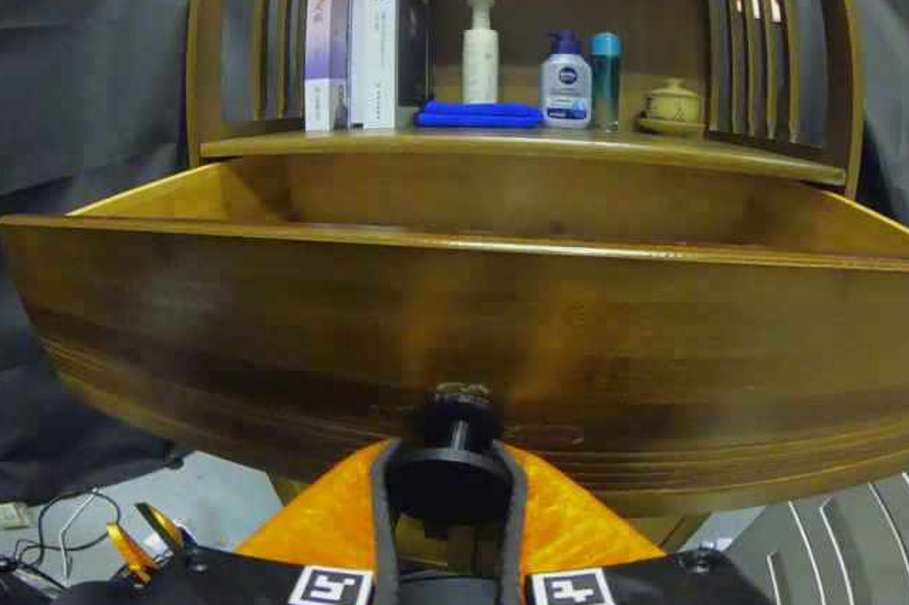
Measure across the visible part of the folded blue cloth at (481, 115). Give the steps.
Actual span ≈ 13.4 cm
Edges: (416, 115), (541, 115)
Apparent span = 541 − 416 = 125 px
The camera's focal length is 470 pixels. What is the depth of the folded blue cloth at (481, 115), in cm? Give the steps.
Distance from the camera = focal length × actual span / apparent span = 470 × 13.4 / 125 = 50.4 cm
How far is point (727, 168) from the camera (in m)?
0.282
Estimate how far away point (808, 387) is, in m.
0.134
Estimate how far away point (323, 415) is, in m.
0.162
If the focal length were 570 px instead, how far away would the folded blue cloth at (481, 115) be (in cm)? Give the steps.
Distance from the camera = focal length × actual span / apparent span = 570 × 13.4 / 125 = 61.1 cm
